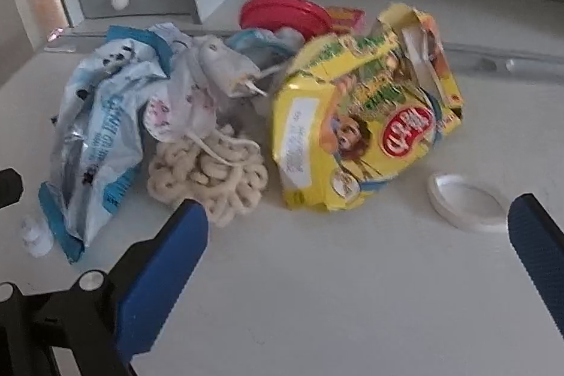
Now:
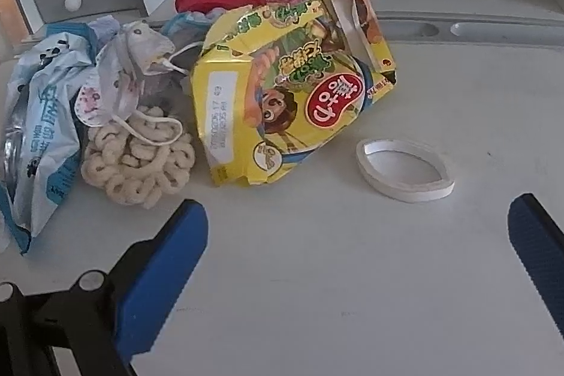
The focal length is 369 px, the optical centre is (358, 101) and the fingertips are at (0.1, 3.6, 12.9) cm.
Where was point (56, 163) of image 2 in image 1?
[114, 173]
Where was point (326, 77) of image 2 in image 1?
[398, 108]
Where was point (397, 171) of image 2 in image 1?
[466, 204]
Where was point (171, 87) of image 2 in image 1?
[242, 106]
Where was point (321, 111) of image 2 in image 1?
[394, 141]
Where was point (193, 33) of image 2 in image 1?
[268, 53]
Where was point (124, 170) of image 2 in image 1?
[194, 188]
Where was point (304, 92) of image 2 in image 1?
[378, 121]
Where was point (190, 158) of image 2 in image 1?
[263, 179]
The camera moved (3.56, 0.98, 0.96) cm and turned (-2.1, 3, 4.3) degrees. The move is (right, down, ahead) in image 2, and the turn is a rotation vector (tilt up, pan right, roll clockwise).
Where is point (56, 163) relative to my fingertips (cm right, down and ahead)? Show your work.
In image 1: (114, 173)
Lens distortion: too large to triangulate
Depth by eye ≈ 17.2 cm
Right of the camera ≈ -19.1 cm
Down from the camera ≈ 3.9 cm
Offset = (right, down, depth) − fingertips = (-19.1, 3.9, 17.2) − (0.1, 3.6, 12.9) = (-19.2, 0.3, 4.3) cm
Between the fingers? no
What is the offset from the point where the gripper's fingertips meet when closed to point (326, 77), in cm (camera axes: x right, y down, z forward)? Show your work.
In image 1: (398, 108)
Lens distortion: small
Without the rotation = (398, 108) rotated by (2.1, -3, -4.3) degrees = (378, 92)
Shift in x = 378 − 326 = 52 px
Pixels from centre = 378 − 358 = 20 px
Depth = (focal length × move right − pixels from centre × move ahead) ÷ shift = (369 × 3.56 − 20 × 0.96) ÷ 52 = (1313.64 − 19.2) ÷ 52 = 1294.44 ÷ 52 = 24.9 cm
Right of the camera = (x − centre x) × depth ÷ focal length = (326 − 358) × 24.9 ÷ 369 = -2.2 cm
Down from the camera = (y − centre y) × depth ÷ focal length = (77 − 101) × 24.9 ÷ 369 = -1.6 cm
Offset = (right, down, depth) − fingertips = (-2.2, -1.6, 24.9) − (0.1, 3.6, 12.9) = (-2.3, -5.2, 12.0) cm
Between the fingers? no
